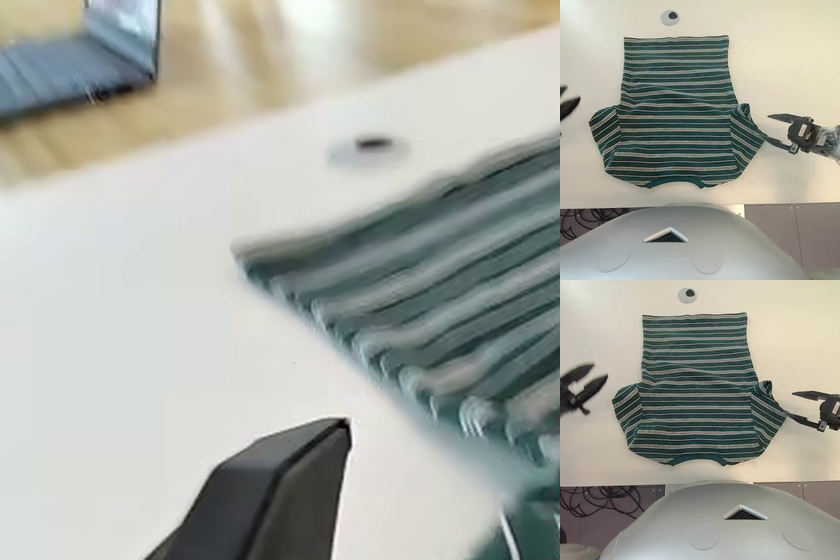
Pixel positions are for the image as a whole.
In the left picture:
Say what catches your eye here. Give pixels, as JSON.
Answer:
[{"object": "wooden table", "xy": [305, 11]}, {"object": "laptop", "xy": [61, 67]}]

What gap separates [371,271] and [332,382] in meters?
0.074

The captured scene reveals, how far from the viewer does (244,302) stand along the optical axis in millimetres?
308

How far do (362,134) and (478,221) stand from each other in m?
0.142

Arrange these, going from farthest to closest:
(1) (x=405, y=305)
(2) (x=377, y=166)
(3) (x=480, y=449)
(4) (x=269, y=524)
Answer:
(2) (x=377, y=166) → (1) (x=405, y=305) → (3) (x=480, y=449) → (4) (x=269, y=524)

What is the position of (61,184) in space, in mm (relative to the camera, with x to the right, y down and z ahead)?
(-129, -55, 442)

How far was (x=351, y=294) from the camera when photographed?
0.953 ft

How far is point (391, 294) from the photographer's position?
28.4 cm

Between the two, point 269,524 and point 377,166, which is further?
point 377,166

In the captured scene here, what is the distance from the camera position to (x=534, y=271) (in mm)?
272

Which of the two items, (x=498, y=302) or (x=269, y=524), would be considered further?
(x=498, y=302)

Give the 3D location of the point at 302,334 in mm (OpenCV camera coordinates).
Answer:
(10, 24, 279)

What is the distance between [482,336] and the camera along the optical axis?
0.243 m

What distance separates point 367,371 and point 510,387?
0.202 ft

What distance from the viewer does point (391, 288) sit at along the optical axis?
0.288m

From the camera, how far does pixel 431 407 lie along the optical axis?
0.720 ft

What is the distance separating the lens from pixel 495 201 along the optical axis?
1.086 ft

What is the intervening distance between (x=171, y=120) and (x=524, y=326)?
0.373 m
